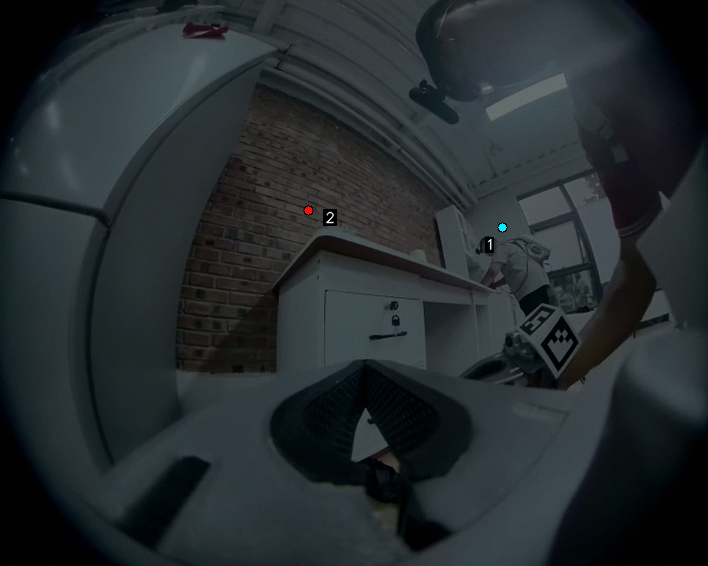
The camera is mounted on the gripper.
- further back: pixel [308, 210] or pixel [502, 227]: pixel [502, 227]
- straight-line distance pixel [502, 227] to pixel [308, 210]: 3.1 metres
